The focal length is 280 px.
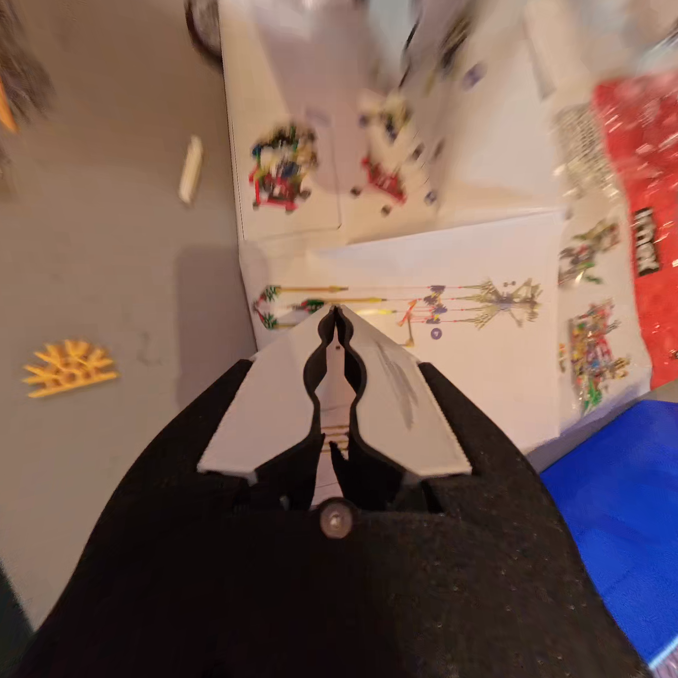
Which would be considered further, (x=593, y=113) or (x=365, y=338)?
(x=593, y=113)

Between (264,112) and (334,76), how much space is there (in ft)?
0.162

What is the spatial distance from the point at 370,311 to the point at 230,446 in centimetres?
11.5

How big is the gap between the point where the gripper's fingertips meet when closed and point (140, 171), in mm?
134

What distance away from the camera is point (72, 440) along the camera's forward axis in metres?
0.151

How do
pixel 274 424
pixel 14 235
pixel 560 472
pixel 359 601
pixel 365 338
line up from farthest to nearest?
pixel 560 472
pixel 14 235
pixel 365 338
pixel 274 424
pixel 359 601

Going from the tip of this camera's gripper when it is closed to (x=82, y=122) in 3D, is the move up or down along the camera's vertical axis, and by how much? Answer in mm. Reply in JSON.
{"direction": "up", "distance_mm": 99}

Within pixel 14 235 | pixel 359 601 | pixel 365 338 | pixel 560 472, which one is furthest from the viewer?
pixel 560 472

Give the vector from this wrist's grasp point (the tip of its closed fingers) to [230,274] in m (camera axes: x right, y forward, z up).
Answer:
(-0.065, 0.015, 0.023)

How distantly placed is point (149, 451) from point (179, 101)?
0.622ft

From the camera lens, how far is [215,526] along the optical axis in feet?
0.165

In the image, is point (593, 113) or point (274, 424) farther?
point (593, 113)

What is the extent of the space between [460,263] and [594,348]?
144 millimetres

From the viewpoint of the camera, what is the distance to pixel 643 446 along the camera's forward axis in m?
0.199

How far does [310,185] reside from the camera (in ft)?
0.548

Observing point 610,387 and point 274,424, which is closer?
point 274,424

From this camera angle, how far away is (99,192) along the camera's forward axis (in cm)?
15.2

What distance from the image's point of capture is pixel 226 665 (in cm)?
3.7

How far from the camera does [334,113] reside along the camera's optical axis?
171 millimetres

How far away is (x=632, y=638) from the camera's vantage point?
0.119 meters

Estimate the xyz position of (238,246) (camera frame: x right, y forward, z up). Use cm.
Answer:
(-5.9, 16.8, 5.5)

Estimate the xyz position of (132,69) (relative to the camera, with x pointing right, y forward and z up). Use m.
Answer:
(-0.112, 0.154, 0.146)

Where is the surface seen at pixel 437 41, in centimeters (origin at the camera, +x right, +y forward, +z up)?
(5.3, 15.4, 16.1)

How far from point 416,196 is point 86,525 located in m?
0.264

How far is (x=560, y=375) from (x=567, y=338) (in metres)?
0.029

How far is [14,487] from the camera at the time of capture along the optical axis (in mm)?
145

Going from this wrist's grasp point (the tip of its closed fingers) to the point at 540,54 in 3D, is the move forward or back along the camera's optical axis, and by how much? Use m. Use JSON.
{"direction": "forward", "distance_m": 0.057}
